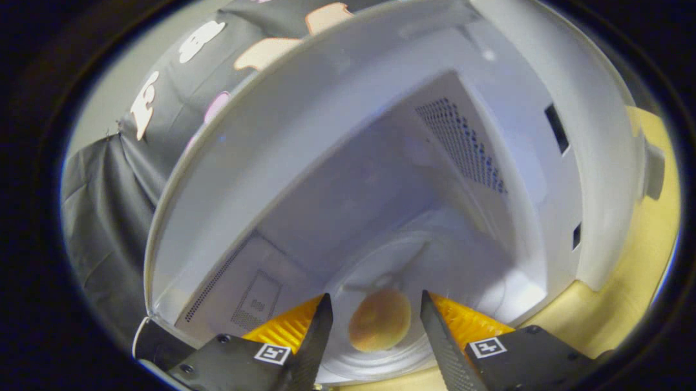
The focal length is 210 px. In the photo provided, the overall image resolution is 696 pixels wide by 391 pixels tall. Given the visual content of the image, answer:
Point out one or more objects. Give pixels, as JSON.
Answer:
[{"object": "glass turntable", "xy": [475, 274]}]

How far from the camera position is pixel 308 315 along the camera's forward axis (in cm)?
10.0

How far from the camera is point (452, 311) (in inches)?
3.40

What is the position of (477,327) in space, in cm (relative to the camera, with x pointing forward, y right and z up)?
(6.4, 5.9, -7.1)

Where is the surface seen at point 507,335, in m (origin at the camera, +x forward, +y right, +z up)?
(0.044, 0.061, -0.063)

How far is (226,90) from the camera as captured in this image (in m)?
0.436

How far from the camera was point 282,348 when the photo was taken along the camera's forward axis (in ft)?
0.188

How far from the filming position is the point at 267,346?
57 millimetres

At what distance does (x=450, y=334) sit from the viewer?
6.4cm

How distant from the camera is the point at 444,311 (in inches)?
3.50

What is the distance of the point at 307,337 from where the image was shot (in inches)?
2.89
